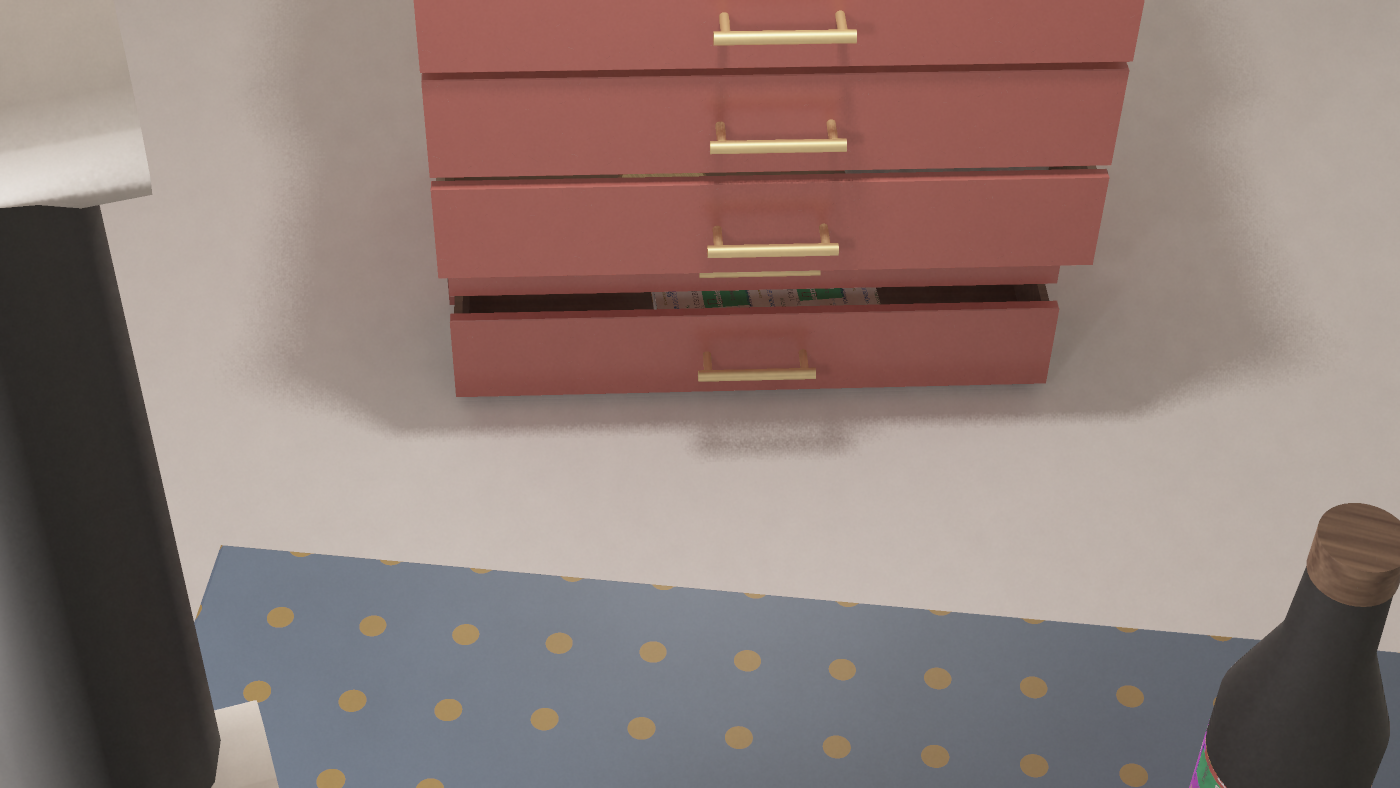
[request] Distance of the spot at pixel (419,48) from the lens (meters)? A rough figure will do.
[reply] 1.8
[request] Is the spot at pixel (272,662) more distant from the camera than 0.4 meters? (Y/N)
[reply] Y
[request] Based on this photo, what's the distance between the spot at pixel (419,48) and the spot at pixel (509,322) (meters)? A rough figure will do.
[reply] 0.4
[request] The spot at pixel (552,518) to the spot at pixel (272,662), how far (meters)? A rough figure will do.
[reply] 1.1
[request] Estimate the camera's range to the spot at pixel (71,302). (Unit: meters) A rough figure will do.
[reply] 0.6
